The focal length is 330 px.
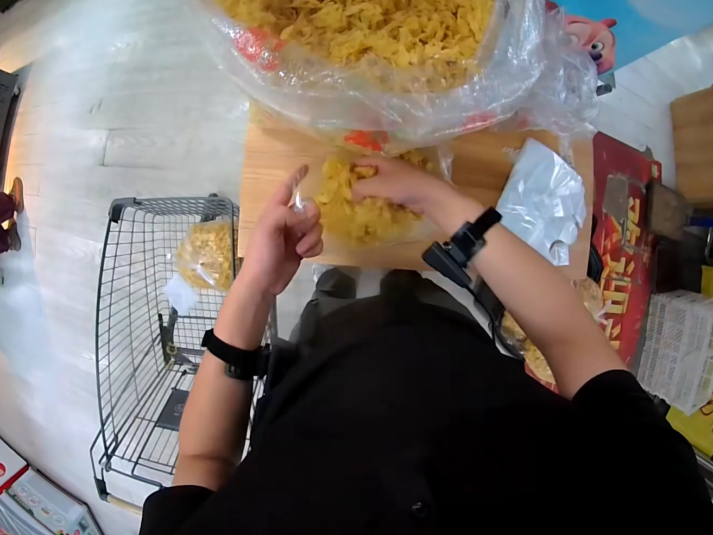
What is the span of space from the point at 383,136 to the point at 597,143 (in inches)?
79.05

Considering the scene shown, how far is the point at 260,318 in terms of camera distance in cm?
36.7

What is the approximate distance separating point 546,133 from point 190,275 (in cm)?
95.2

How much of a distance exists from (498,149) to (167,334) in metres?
1.129

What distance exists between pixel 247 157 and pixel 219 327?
0.393 m

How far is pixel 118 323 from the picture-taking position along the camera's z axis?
73.5 cm

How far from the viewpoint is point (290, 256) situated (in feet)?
1.265

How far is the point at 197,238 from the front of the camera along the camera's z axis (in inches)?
31.79

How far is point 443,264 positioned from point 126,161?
1634 millimetres

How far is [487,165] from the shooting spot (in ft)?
2.106

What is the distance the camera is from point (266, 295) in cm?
36.1

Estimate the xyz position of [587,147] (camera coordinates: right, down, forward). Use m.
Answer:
(0.580, -0.292, 0.647)

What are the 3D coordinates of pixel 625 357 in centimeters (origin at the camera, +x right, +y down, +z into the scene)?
(188.4, 66.9, 171.7)

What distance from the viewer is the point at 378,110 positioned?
26.6 centimetres

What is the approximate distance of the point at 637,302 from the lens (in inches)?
66.16

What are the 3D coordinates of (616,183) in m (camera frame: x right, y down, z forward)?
(1.597, -0.493, 1.544)

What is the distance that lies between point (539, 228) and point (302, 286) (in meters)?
1.028

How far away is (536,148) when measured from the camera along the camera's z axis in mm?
628
